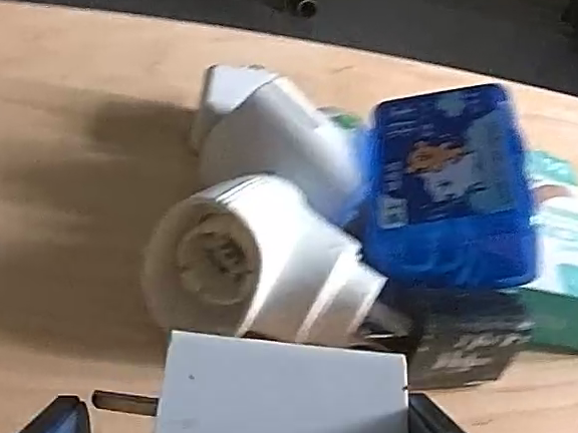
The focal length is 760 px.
Considering only width, is the blue pack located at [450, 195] too wide to pass between fingers opened to 30 millimeters? Answer yes or no.
=> yes
Keeping the camera still, which direction would the blue pack have to move to be centred left-to-right in the image? Answer left or right.
=> left
